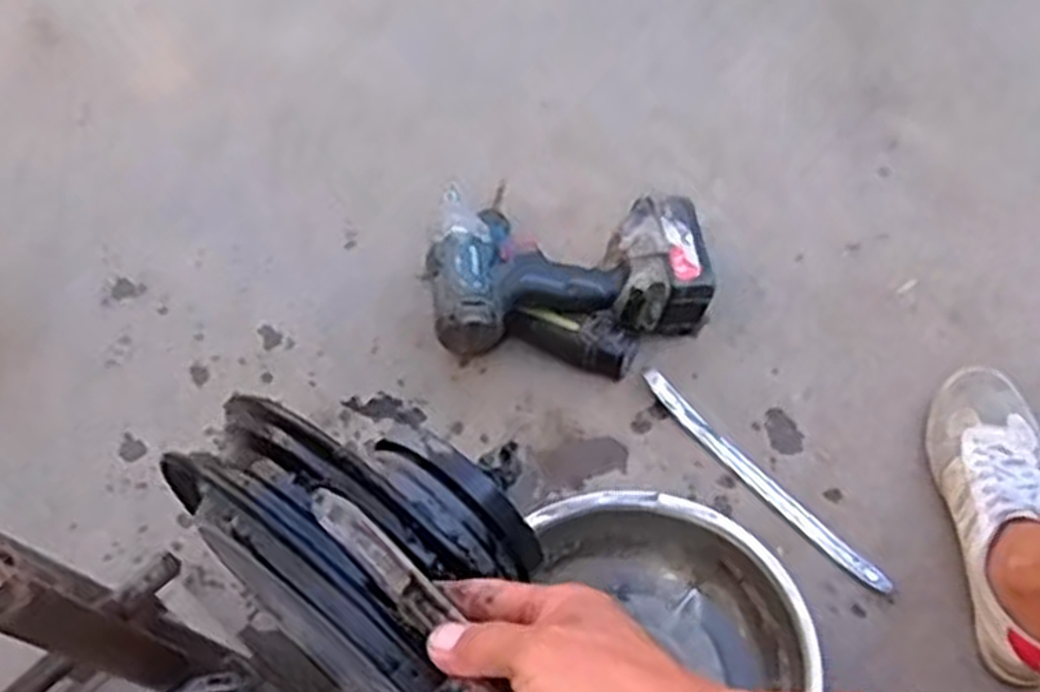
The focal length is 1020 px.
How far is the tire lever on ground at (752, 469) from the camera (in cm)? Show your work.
Edge pixels: (641, 375), (889, 596)
Physical size ≈ 29.7 cm
Apparent size = √((889 − 641)² + (596 − 375)²) = 332 px
Depth = focal length × physical size ÷ apparent size = 1020 × 29.7 ÷ 332 = 91.2 cm
